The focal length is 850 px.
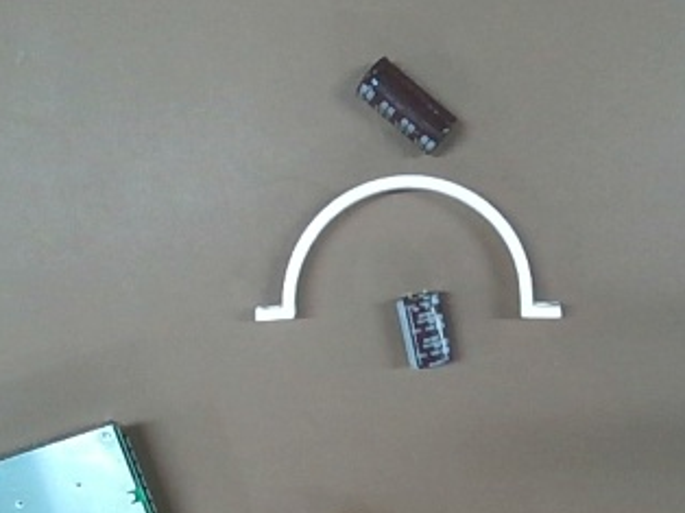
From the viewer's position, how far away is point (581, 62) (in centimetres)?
55.5

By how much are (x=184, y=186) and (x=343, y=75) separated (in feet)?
0.42

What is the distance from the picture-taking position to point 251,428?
1.900 ft

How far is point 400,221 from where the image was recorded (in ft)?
1.86

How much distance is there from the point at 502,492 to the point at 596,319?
0.442ft

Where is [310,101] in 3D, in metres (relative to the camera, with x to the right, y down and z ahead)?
(-0.020, -0.099, 0.569)

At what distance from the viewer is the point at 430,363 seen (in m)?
0.54

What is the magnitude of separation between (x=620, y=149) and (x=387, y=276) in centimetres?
17.4

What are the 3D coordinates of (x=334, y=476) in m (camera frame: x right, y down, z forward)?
(-0.005, 0.153, 0.576)

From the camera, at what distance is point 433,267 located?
0.57 meters

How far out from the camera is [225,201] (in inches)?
22.64

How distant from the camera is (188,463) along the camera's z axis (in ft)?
1.91

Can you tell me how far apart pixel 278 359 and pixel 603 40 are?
0.977ft

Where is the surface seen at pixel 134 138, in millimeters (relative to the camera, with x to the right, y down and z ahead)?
(-137, -76, 578)

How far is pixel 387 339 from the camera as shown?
0.57 meters

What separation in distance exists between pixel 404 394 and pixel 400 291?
7.0 centimetres

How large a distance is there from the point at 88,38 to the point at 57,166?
86mm

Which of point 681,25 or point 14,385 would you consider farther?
point 14,385

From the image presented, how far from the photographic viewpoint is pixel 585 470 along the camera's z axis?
1.847ft
